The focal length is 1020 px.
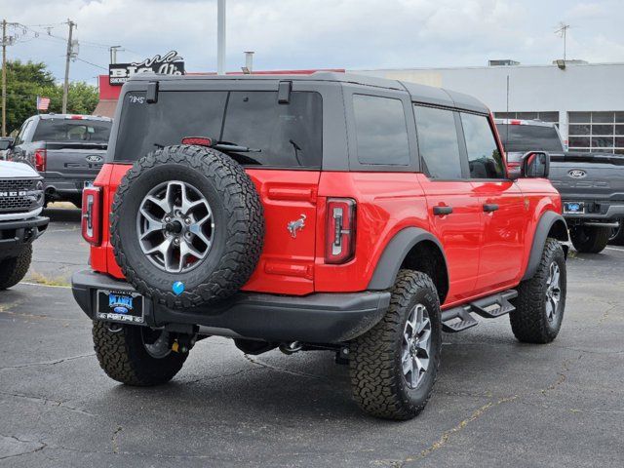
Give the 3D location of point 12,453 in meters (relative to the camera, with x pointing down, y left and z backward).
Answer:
(1.07, 1.46, -4.95)

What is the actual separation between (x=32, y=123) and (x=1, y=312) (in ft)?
35.4

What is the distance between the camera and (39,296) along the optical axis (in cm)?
1020

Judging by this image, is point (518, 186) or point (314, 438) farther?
point (518, 186)

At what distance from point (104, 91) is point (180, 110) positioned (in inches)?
2491

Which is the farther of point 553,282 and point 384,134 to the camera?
point 553,282

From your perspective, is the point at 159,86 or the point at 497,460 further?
the point at 159,86

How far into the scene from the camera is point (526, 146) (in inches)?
682

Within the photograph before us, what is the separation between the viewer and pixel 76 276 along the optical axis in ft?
19.6

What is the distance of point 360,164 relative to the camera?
5449mm

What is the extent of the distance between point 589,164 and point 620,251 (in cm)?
221

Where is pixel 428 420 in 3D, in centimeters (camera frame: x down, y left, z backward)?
(105, -65, -571)

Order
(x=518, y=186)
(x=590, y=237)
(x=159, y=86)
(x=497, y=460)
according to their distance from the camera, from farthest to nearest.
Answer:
(x=590, y=237)
(x=518, y=186)
(x=159, y=86)
(x=497, y=460)

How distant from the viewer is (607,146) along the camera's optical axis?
47938mm

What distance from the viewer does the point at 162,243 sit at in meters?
5.32

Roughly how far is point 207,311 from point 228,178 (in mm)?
773

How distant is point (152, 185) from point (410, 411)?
189 centimetres

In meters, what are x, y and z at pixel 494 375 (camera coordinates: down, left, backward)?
(0.97, -1.25, -6.96)

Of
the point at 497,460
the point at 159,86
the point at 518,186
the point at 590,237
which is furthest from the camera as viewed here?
the point at 590,237

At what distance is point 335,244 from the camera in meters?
5.26

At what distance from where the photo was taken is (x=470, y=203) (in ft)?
22.0

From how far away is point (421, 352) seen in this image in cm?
592

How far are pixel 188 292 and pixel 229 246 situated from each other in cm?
32
